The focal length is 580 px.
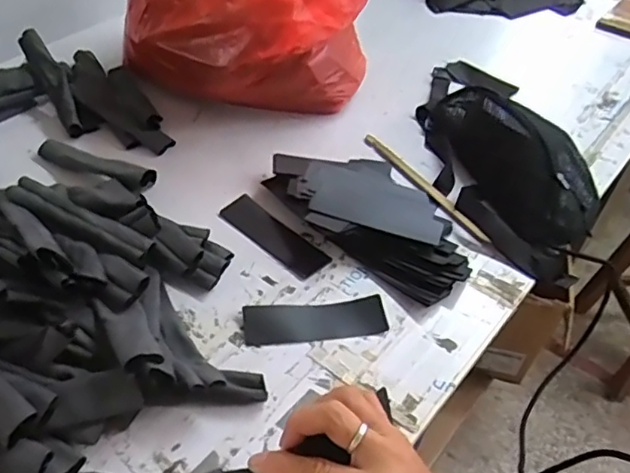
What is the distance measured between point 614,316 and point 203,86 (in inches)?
54.06

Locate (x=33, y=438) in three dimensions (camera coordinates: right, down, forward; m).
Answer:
(-0.232, 0.167, 0.463)

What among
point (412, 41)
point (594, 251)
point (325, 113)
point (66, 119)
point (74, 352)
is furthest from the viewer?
point (594, 251)

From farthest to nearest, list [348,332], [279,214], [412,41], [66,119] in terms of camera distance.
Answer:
[412,41], [66,119], [279,214], [348,332]

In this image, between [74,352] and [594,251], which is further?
[594,251]

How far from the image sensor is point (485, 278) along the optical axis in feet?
2.224

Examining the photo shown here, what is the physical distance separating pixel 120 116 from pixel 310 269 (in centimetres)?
36.5

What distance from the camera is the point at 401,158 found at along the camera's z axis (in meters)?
0.823

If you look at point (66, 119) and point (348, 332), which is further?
point (66, 119)

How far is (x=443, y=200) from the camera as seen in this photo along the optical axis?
0.769 metres

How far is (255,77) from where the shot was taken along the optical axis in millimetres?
774

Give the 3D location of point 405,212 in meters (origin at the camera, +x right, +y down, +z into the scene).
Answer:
(0.106, -0.028, 0.695)

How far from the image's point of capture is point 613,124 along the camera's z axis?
94.7 cm

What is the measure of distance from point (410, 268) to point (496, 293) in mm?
102

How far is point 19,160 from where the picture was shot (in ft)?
2.517

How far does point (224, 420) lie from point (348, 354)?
0.143m

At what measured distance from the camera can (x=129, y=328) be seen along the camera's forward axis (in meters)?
0.515

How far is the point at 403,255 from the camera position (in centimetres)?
66.0

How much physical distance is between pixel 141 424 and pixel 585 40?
1.069 metres

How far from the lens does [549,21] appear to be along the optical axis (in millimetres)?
1194

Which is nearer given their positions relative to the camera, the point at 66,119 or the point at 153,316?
the point at 153,316

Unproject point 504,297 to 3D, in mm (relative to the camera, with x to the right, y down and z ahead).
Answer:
(211, 68, 663)

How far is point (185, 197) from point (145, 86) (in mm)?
241
